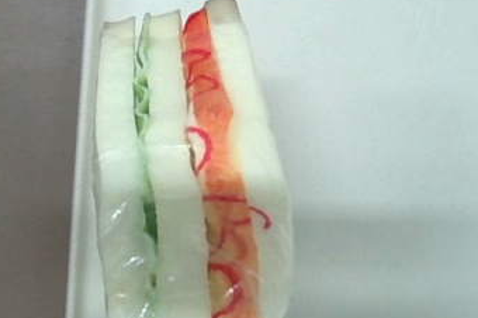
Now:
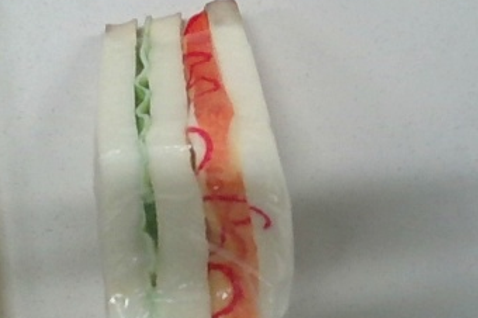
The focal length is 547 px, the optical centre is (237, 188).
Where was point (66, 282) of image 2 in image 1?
hidden
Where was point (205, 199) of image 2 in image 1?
moved
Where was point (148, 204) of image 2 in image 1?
moved
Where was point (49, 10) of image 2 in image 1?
hidden
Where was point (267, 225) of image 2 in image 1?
moved
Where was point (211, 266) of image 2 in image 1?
moved
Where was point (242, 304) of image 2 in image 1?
moved
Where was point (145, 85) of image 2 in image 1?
moved
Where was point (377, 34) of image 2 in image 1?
[379, 98]
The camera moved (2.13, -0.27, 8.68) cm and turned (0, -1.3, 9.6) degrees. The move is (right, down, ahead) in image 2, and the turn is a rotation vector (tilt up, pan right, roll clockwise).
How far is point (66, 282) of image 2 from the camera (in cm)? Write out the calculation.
Match in image 1: hidden, so can't triangulate
Depth ≈ 20.9 cm
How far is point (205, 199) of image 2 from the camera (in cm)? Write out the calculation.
Match in image 1: it moved, so can't triangulate
Depth ≈ 14.7 cm
